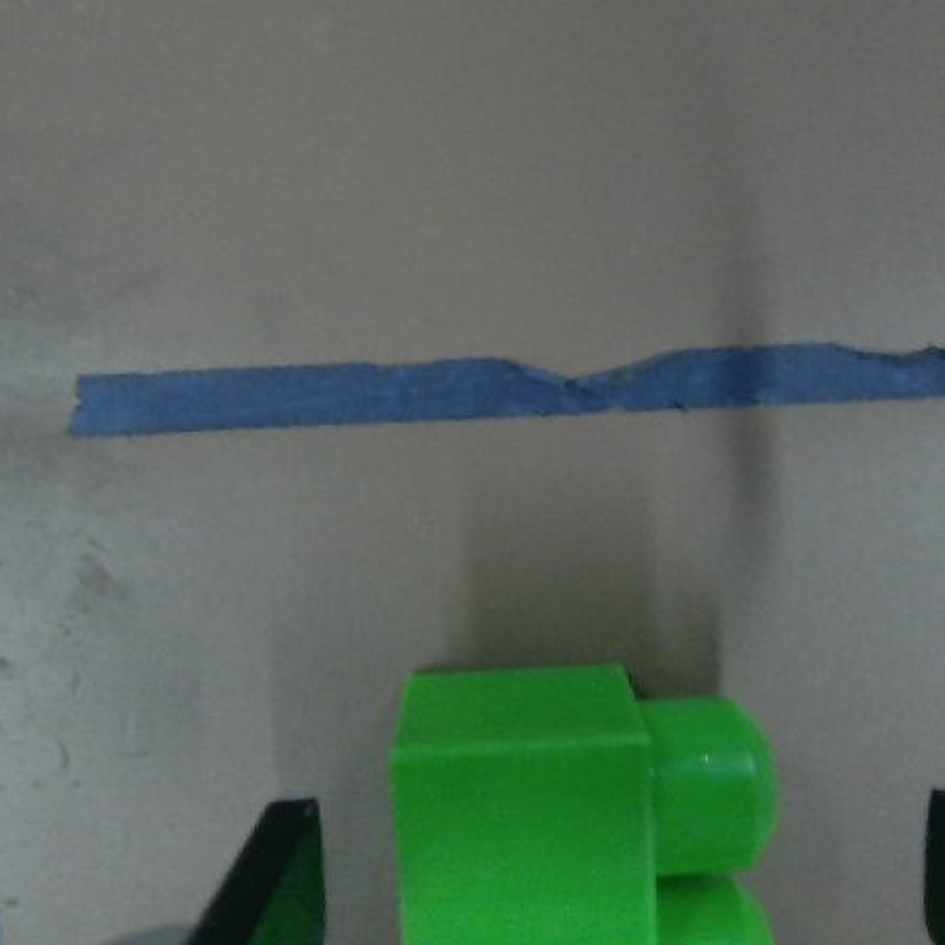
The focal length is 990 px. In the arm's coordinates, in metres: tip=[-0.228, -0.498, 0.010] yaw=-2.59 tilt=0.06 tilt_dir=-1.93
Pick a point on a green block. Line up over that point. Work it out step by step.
Green block: at (571, 813)
Going straight down, the gripper lands at: (618, 817)
Offset right in the image: about -0.008 m
Offset up in the image: about 0.007 m
Image right, in the arm's axes = (cos(yaw), sin(yaw)) = (cos(-2.59), sin(-2.59)) = (-0.852, -0.524)
Image up, in the arm's axes = (-sin(yaw), cos(yaw)) = (0.524, -0.852)
Move = offset right * image right + offset up * image up = -0.008 * (-0.852, -0.524) + 0.007 * (0.524, -0.852) = (0.010, -0.002) m
New position = tip + move = (-0.228, -0.498) + (0.010, -0.002) = (-0.218, -0.500) m
Distance to move = sqrt(0.010^2 + (-0.002)^2) = 0.010 m
Lined up before moving (within 0.02 m)? 0.010 < 0.02, so yes
